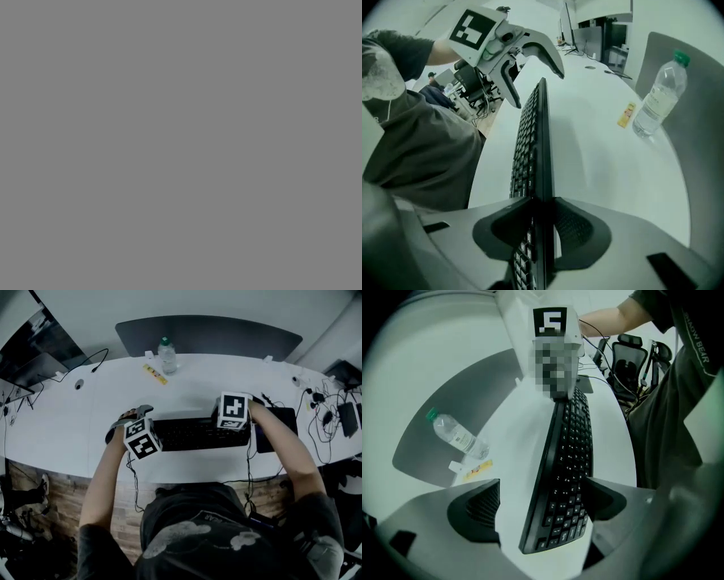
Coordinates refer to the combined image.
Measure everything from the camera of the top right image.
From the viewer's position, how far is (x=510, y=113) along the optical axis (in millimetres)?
354

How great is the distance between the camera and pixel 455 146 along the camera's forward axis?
0.229 metres

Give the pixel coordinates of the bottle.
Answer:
(659, 98)

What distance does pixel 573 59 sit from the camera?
613mm

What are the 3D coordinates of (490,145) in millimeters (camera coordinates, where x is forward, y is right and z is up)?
(290, -166, -1)

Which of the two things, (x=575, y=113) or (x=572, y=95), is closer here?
(x=575, y=113)

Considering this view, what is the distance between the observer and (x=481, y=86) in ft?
5.143

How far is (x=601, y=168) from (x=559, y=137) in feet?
0.414

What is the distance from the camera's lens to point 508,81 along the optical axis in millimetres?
156

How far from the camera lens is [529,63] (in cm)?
73.4

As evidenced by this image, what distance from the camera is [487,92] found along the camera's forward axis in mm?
1743

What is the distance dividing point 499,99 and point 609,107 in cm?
241.6

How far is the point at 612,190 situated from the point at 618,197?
1.9 centimetres

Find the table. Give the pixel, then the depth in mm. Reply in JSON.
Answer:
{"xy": [597, 166], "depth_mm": 191}

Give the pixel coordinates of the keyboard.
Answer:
[528,147]

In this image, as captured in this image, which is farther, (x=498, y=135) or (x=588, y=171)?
(x=498, y=135)

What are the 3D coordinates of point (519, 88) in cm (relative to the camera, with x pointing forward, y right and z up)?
(46.2, -12.0, 29.3)

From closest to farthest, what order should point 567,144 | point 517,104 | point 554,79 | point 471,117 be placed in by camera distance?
point 517,104
point 567,144
point 554,79
point 471,117

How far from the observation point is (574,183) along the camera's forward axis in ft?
0.604
